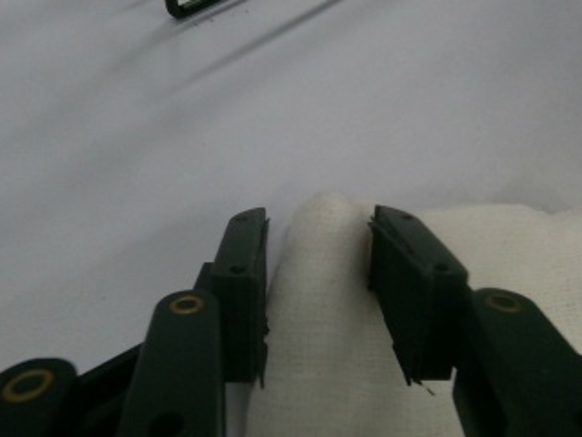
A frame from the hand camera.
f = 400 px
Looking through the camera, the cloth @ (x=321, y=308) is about 3.4 in away.
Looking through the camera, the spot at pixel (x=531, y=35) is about 7.2 in away.
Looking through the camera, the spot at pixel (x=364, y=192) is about 5.2 in away.
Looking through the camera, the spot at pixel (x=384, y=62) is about 6.2 in away.
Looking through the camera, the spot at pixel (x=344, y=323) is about 3.4 in away.
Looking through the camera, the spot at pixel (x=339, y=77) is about 5.9 in away.
